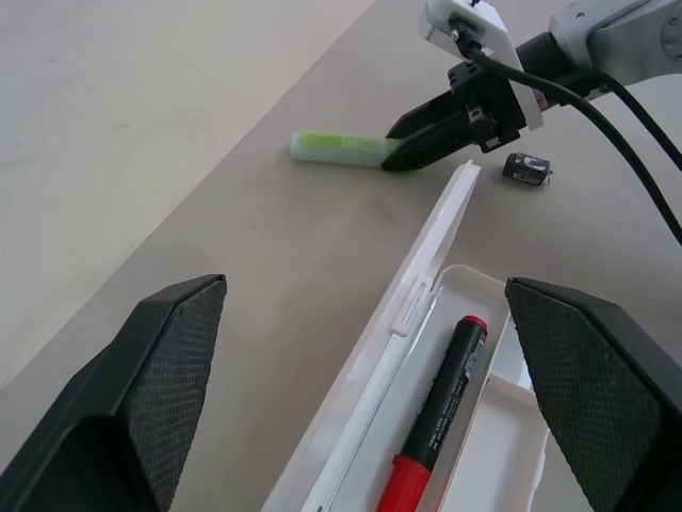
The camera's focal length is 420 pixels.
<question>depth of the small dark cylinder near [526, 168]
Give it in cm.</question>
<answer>31.2 centimetres</answer>
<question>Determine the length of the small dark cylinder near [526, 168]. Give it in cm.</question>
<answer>3.2 centimetres</answer>
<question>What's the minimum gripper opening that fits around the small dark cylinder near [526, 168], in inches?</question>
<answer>0.8 inches</answer>
